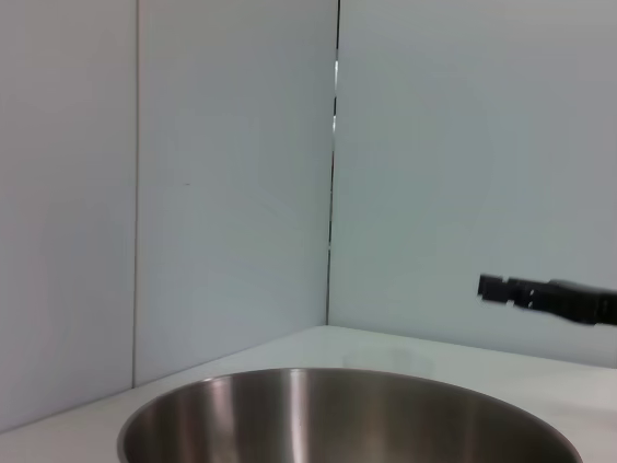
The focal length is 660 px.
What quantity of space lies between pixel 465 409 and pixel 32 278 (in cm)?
36.5

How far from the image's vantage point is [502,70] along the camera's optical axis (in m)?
0.87

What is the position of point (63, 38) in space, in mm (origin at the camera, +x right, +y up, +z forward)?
(-206, 163, 564)

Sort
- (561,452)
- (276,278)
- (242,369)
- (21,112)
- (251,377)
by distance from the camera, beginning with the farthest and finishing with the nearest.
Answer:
(276,278)
(242,369)
(21,112)
(251,377)
(561,452)

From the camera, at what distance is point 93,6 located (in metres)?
0.59

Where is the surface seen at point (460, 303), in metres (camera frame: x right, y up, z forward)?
(0.204, -0.098, 0.907)

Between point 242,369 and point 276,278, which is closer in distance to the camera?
point 242,369

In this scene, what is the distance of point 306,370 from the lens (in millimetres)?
431

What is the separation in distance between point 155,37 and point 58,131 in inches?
6.07

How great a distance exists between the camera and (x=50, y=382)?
0.58 m

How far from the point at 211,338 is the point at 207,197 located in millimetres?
164

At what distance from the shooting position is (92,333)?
0.61 meters

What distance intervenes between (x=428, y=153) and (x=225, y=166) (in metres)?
0.30

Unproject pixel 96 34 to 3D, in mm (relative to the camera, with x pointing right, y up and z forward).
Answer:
(-188, 175, 594)

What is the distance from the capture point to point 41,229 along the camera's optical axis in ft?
1.83

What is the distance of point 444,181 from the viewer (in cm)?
91.0

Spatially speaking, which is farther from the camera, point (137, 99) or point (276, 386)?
point (137, 99)

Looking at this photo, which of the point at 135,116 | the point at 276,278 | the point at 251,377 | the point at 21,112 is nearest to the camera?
the point at 251,377

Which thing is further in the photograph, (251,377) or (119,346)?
(119,346)

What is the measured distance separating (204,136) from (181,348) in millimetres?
234

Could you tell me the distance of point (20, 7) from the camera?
1.728ft

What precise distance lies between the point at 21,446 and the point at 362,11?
720 mm

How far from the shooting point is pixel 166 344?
70.3 cm
